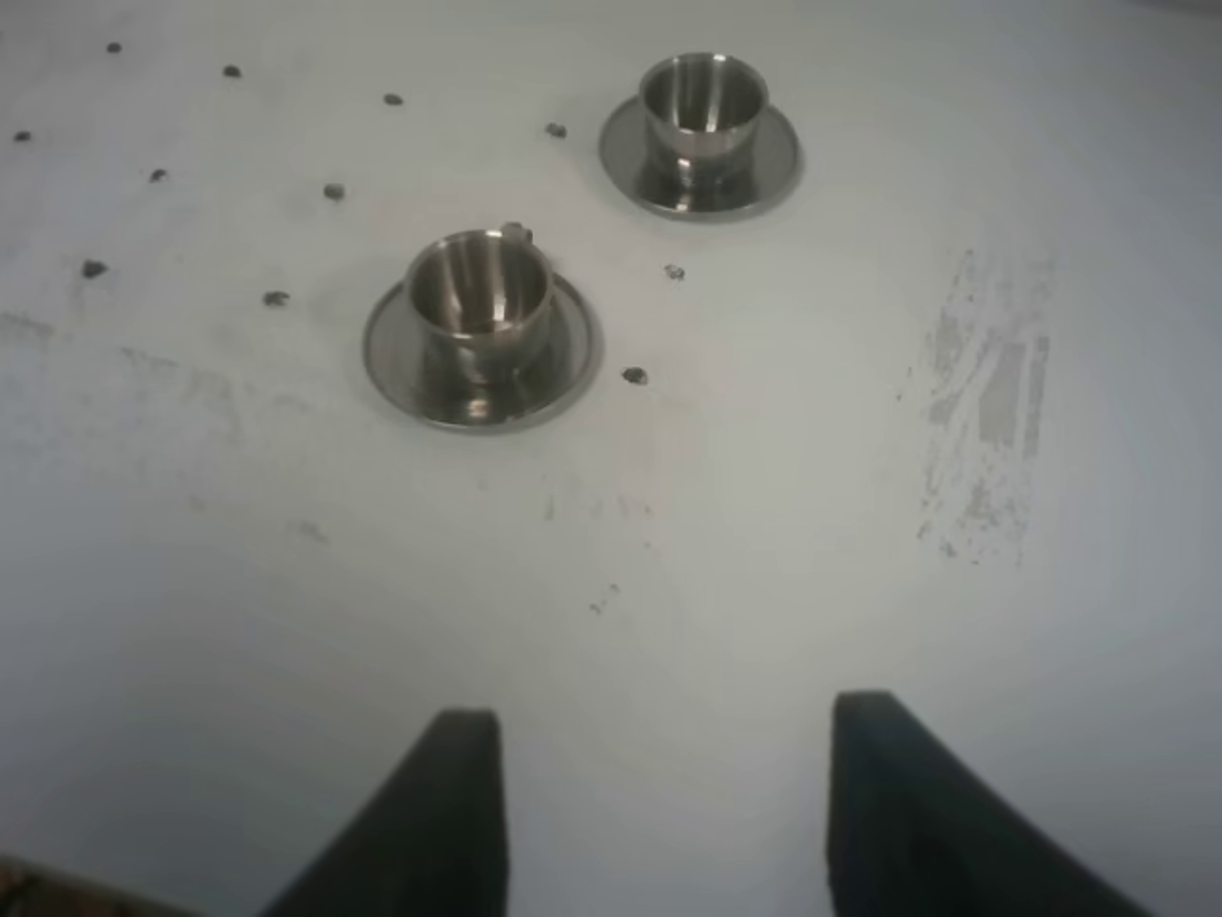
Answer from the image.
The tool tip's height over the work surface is 0.25 metres.
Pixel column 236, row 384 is 0.00 metres above the work surface.
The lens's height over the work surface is 0.36 metres.
